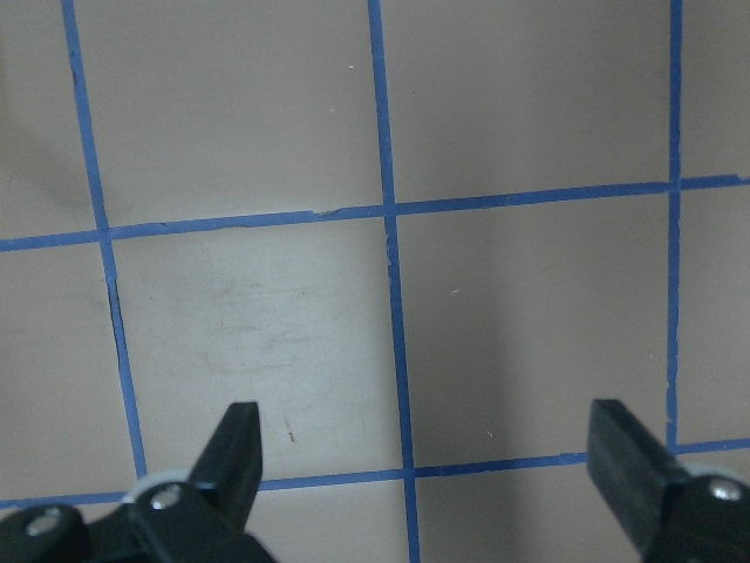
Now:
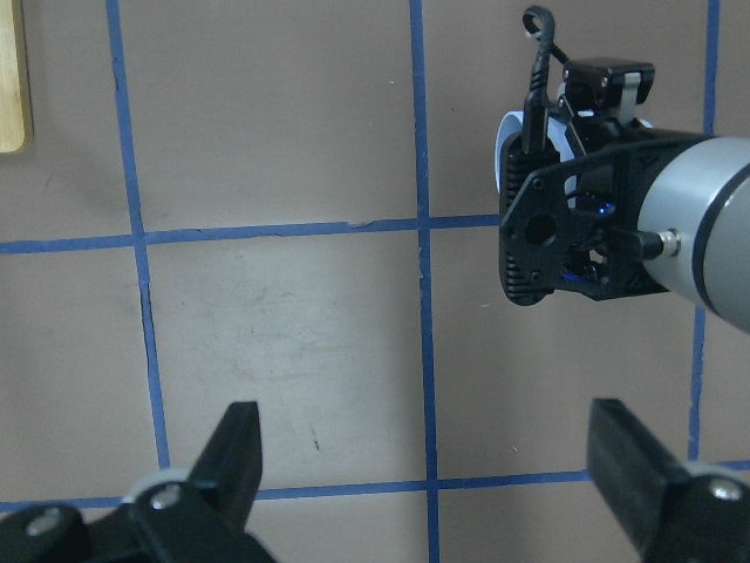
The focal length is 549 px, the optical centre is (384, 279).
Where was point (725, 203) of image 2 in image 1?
moved
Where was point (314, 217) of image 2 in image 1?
[279, 207]
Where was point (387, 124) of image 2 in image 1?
[348, 111]
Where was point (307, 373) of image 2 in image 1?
[279, 364]
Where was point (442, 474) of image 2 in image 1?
[419, 462]
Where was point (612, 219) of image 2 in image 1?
moved
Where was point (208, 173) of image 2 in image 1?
[170, 165]
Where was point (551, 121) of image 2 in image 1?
moved
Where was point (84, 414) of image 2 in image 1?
[58, 412]
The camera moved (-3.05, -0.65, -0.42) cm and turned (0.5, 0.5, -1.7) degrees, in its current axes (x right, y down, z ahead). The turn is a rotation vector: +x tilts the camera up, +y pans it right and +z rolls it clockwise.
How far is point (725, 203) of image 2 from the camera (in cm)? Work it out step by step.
Same point in image 1: it moved, so can't triangulate
Depth by eye ≈ 19.3 cm
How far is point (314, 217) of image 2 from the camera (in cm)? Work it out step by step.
Same point in image 1: (279, 207)
Lens distortion: small
With the camera's turn undone = (279, 207) rotated by (-0.5, -0.5, 1.7) degrees = (276, 209)
Parallax in x = 276 - 314 = -38 px
Pixels from centre = 276 - 384 = -108 px
Depth = (focal length × move right - pixels from centre × move ahead) / parallax = (549 × (-3.05) - (-108) × (-0.42)) / (-38) = (-1674.45 - 45.36) / (-38) = -1719.81 / (-38) = 45.3 cm
